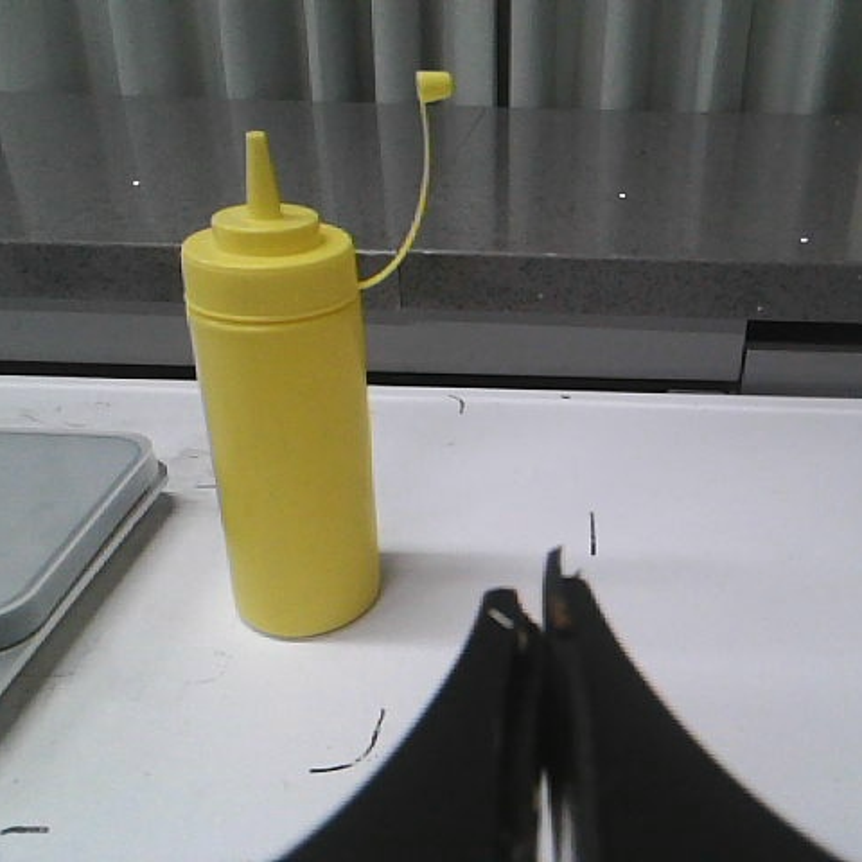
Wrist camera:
**Question:** Robot, how far forward along the approach axis is the scale @ x=47, y=501 from your fingertips? (Unit: centimeters) Round it.
**Answer:** It's 26 centimeters.

**Question:** The gripper needs to line up with the scale @ x=47, y=501; what side-to-side move does that take? (Unit: centimeters) Round it.
**Answer:** Around 22 centimeters left.

